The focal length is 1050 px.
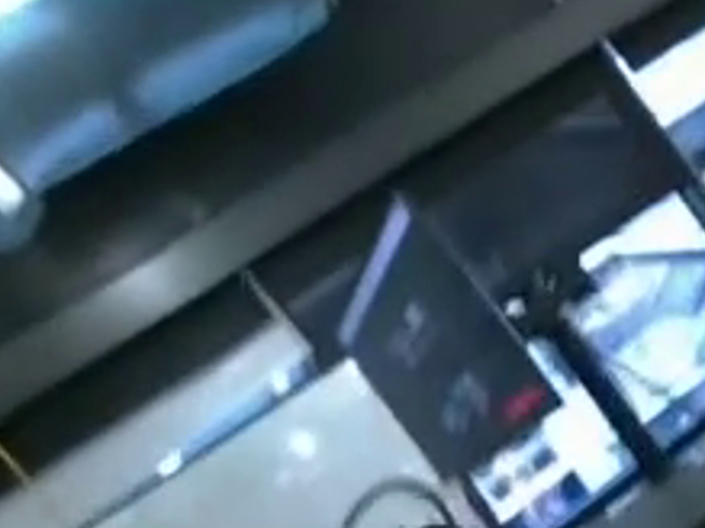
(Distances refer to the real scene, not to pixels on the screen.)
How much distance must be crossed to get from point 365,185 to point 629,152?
34.08 inches

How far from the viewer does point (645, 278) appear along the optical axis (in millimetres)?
3300

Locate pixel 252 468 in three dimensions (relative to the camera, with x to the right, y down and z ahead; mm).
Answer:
(-305, 656, 3437)

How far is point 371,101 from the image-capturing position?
348.8 centimetres

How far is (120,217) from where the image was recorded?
352.1 cm

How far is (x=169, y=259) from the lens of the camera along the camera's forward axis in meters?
3.488

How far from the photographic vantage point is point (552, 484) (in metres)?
3.346

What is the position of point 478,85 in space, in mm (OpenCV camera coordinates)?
(417, -575, 3460)

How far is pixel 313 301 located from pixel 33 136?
35.66 inches

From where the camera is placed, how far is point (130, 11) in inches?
116.23

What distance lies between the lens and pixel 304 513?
3403 mm

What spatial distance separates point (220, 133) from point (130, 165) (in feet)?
0.958

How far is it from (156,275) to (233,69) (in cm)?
68.6

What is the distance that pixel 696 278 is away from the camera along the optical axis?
3257mm

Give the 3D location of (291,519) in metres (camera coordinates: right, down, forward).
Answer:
(-0.187, 0.821, 3.402)

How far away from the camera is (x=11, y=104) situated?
2978mm

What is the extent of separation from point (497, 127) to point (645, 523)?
2.284m
